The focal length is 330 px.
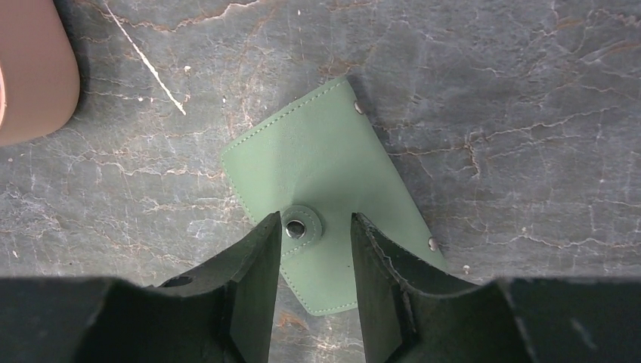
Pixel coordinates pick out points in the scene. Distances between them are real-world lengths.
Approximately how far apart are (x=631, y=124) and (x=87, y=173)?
0.279 m

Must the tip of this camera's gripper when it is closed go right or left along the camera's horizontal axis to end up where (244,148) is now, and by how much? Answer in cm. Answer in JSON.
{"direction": "left", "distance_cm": 3.5}

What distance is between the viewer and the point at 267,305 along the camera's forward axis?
10.6 cm

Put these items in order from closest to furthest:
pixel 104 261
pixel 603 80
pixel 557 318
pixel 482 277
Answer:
pixel 557 318
pixel 603 80
pixel 482 277
pixel 104 261

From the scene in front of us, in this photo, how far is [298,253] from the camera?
167 mm

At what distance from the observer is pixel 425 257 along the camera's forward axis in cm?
15.6

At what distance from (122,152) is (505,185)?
205 mm

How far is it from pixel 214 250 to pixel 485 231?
0.149 metres

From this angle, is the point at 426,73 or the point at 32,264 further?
the point at 32,264

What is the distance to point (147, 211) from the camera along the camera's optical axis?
0.650 feet

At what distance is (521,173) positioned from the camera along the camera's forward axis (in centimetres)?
14.5

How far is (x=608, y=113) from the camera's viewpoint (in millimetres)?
131

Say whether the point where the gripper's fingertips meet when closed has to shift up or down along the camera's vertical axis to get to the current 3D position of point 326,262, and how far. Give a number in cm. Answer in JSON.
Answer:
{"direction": "down", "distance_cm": 2.3}

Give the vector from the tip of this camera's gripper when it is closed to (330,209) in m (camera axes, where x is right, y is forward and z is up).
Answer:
(0.007, 0.006, 0.004)

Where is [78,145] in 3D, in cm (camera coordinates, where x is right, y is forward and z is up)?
(-14.6, 19.6, 2.2)

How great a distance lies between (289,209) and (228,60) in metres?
0.079

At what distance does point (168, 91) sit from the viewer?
6.79 inches

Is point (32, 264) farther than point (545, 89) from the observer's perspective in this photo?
Yes

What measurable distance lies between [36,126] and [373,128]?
171 millimetres

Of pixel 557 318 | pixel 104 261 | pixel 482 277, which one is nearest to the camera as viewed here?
pixel 557 318

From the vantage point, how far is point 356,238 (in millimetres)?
127

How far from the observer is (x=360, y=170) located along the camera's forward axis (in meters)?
0.146

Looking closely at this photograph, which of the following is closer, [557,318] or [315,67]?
[557,318]

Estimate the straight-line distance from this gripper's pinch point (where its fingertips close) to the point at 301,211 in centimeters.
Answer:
1.0

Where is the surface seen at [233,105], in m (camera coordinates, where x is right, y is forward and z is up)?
(-0.044, 0.166, 0.039)

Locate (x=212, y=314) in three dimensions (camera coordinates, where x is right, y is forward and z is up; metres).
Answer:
(-0.018, 0.053, -0.022)

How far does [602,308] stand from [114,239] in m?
0.242
